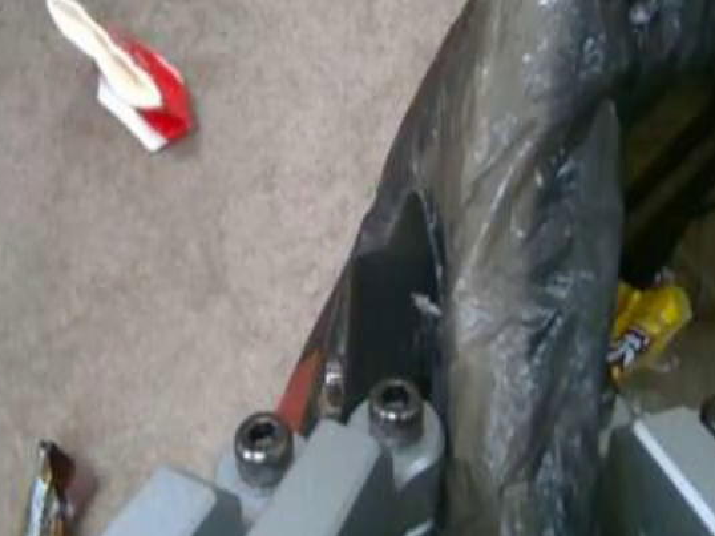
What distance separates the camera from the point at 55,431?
531 mm

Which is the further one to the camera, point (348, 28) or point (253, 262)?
point (348, 28)

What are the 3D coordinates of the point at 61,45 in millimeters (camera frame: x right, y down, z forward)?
(-333, -188, 727)

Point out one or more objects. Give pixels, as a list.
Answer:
- yellow wrapper [643,326]

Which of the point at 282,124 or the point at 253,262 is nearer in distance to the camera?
the point at 253,262

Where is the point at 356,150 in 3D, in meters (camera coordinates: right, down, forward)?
(0.001, -0.086, 0.637)

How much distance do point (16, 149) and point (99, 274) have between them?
165 millimetres

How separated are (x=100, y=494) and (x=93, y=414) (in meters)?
0.053

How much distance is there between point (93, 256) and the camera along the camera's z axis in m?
0.602

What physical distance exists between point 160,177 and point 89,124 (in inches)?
4.06

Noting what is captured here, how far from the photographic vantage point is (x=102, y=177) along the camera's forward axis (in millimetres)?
642

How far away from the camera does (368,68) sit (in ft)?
2.246

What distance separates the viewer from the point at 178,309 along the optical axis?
573 mm

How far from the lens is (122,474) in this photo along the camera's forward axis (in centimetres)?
51.2

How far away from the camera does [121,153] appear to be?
0.653 m

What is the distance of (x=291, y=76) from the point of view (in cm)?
68.5

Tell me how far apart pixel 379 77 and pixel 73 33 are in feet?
0.989
